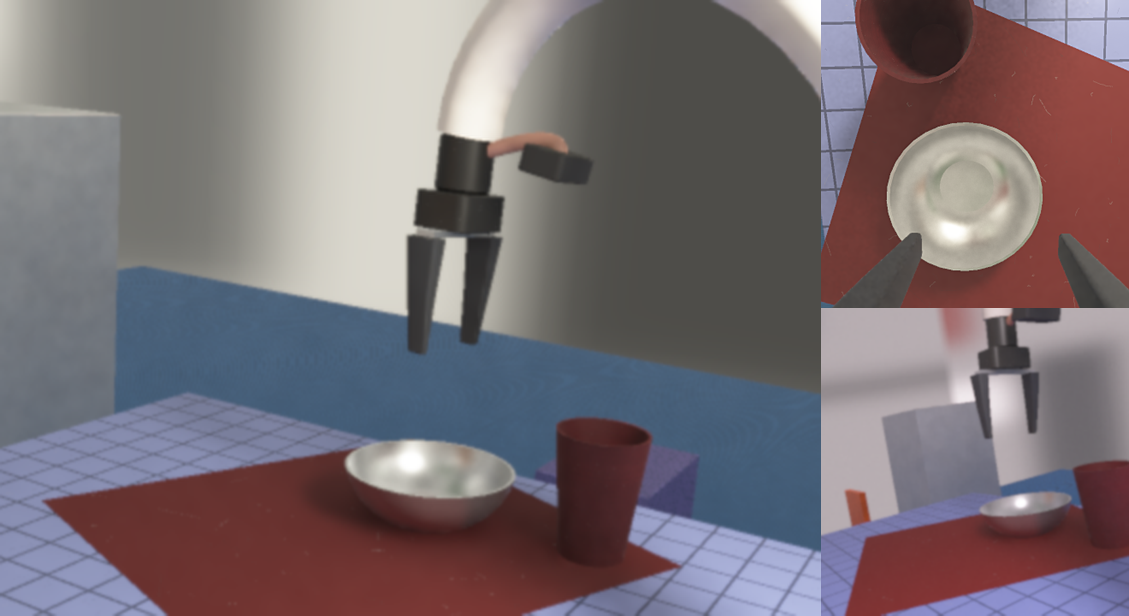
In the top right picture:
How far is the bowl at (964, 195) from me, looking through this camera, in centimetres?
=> About 34.0 cm from the camera.
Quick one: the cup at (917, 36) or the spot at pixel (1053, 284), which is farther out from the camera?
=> The spot at pixel (1053, 284) is further.
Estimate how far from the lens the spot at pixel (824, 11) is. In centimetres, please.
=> Around 30.8 cm.
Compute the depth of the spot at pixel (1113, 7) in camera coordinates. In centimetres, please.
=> That's 30.8 cm.
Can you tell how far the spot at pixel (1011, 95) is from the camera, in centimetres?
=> I'd estimate 32.4 cm.
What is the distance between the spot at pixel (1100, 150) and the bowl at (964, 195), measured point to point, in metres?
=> ~0.173 m
